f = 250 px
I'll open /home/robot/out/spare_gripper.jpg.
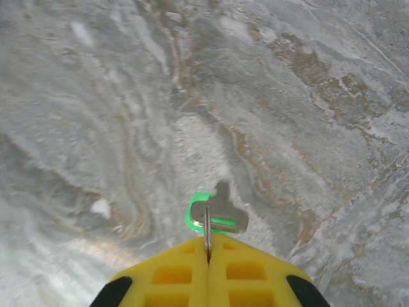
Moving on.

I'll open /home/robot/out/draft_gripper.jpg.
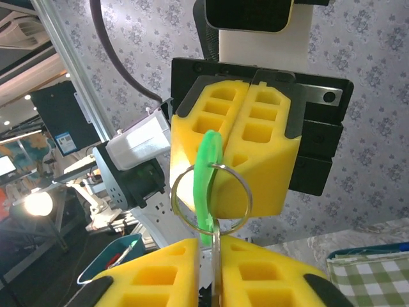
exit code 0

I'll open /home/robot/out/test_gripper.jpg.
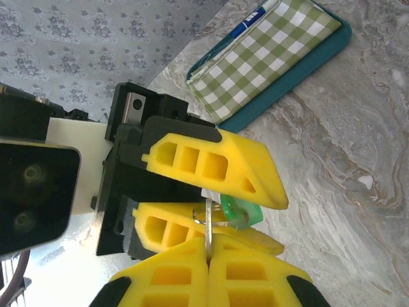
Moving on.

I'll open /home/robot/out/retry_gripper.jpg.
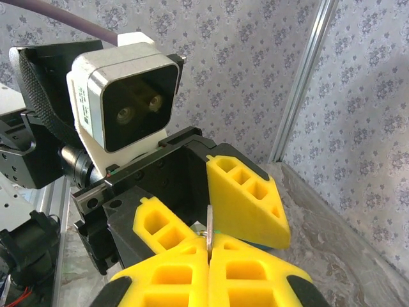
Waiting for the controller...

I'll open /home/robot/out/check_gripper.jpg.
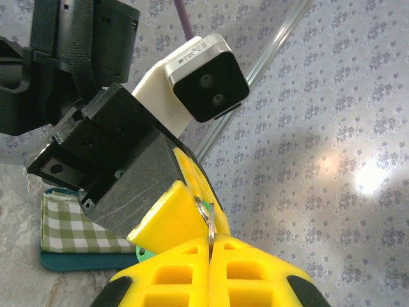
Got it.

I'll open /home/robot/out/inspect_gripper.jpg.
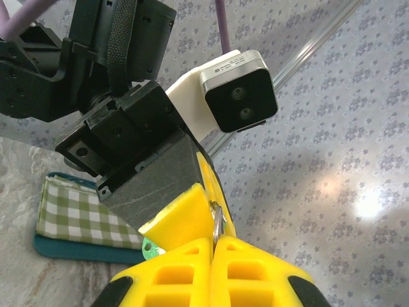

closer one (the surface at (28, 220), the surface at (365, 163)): surface at (28, 220)
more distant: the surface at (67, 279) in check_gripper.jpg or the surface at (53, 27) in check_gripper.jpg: surface at (67, 279) in check_gripper.jpg
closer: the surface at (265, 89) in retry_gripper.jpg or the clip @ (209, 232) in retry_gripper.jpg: clip @ (209, 232) in retry_gripper.jpg
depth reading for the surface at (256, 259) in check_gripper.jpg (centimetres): 7.1
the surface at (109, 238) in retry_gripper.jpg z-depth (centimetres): 14.3
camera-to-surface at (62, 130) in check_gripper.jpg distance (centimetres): 12.9
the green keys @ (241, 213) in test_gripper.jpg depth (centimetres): 11.3
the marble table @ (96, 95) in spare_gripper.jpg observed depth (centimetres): 25.2
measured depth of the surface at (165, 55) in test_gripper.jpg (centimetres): 71.4
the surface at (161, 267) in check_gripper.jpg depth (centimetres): 7.1
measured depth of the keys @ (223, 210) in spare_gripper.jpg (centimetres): 23.8
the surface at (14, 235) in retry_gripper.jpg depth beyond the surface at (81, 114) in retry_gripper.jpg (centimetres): 25.7
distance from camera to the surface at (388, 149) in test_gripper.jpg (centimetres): 37.9
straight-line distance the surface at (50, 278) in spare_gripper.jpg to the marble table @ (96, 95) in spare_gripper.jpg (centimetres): 19.3
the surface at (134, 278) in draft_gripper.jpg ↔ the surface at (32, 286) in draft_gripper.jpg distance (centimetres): 346.4
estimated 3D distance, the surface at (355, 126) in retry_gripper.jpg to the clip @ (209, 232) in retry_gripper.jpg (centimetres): 73.8
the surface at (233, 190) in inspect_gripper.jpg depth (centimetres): 88.7
